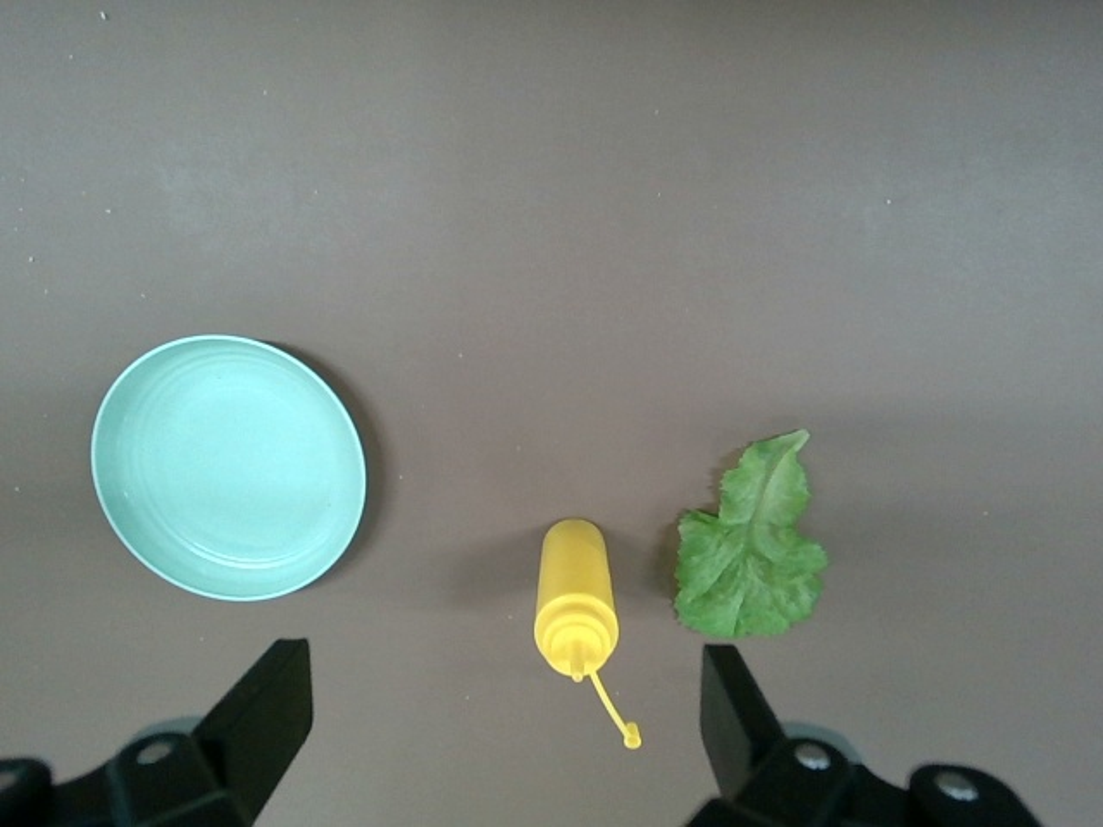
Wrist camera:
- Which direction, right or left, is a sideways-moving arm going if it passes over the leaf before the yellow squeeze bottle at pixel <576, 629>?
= left
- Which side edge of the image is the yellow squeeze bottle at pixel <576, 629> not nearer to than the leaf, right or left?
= right
